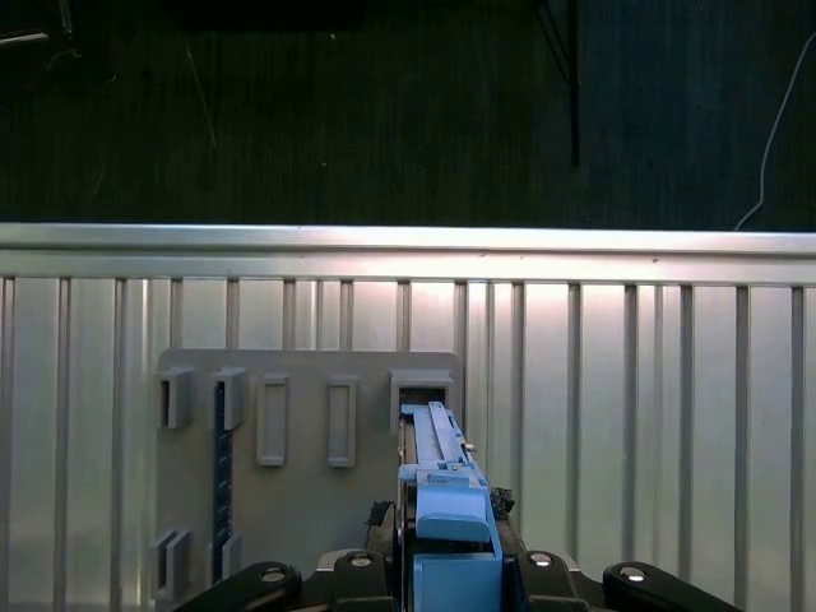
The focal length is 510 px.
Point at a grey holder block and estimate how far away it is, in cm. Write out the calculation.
Position in the image: (341, 385)
Endpoints: (340, 467), (343, 376)
Size in pixels = √((343 - 340)² + (467 - 376)²) = 91 px
Real size ≈ 6.0 cm
Depth = focal length · real size / size in pixels = 510 · 6.0 / 91 = 33.6 cm
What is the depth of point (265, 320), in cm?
34.9
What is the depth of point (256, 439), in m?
0.33
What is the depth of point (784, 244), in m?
0.35
